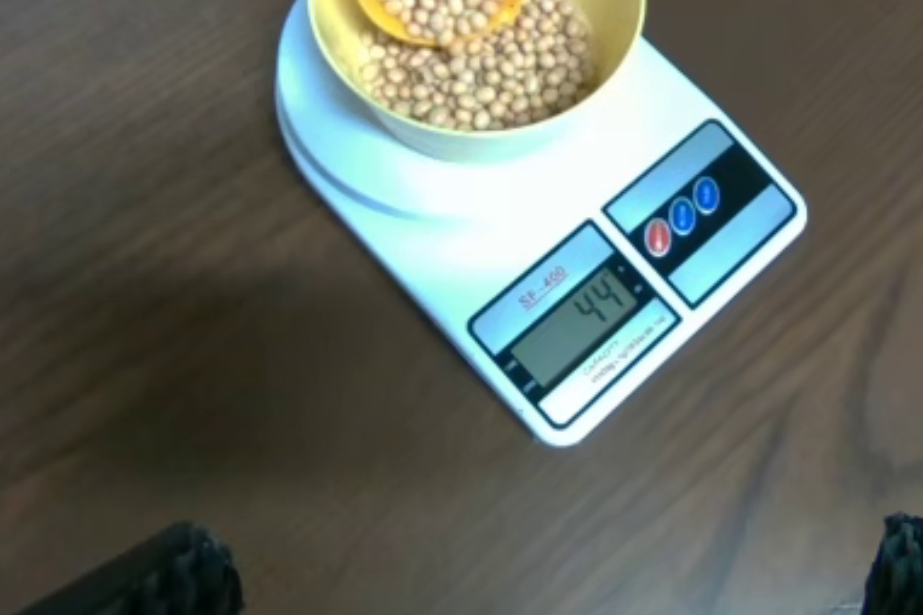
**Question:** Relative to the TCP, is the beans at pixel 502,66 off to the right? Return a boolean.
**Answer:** False

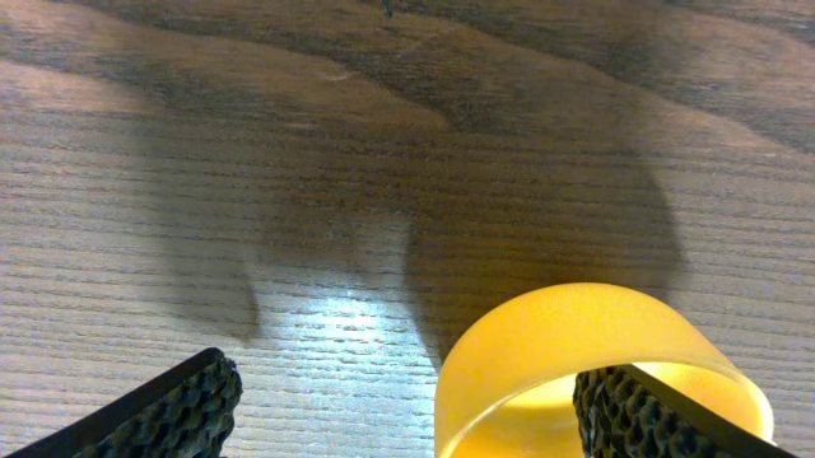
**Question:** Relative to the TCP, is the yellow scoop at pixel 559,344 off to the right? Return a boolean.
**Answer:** True

